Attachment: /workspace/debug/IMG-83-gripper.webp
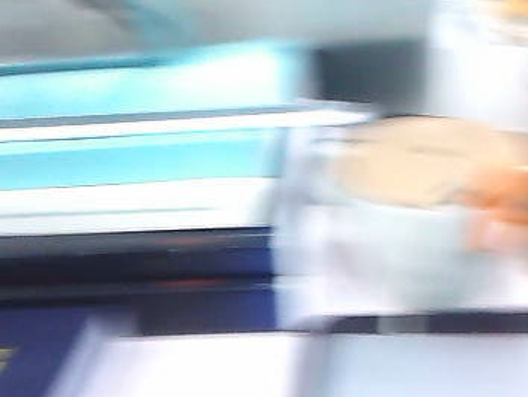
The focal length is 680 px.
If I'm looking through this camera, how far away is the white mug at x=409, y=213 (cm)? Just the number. 32.5
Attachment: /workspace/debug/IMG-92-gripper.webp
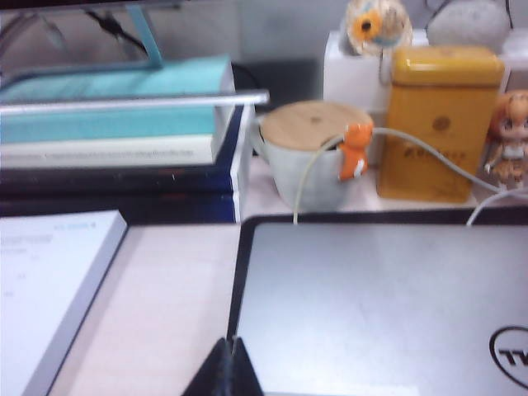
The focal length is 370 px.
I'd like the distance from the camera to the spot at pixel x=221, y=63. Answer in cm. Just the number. 45.4
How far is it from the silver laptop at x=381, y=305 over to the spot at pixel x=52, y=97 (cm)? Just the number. 37.4
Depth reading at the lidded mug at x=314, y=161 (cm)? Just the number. 30.9
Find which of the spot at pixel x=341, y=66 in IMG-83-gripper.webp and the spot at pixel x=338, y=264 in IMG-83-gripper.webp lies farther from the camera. spot at pixel x=341, y=66 in IMG-83-gripper.webp
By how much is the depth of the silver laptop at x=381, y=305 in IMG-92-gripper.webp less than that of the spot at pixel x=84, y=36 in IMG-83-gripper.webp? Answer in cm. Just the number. 32.0
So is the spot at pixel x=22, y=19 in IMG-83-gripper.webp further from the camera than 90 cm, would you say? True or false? False.
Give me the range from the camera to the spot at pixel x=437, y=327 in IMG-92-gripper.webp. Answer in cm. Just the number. 21.8
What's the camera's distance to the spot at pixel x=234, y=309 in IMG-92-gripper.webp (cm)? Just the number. 26.3
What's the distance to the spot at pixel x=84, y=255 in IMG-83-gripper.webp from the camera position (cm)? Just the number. 37.6
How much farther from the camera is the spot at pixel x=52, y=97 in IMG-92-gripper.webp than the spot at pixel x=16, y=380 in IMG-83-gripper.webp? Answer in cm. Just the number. 6.0
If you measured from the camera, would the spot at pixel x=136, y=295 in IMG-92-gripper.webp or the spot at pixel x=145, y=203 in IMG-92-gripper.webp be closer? spot at pixel x=136, y=295 in IMG-92-gripper.webp
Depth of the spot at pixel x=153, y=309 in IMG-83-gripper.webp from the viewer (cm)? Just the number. 37.2
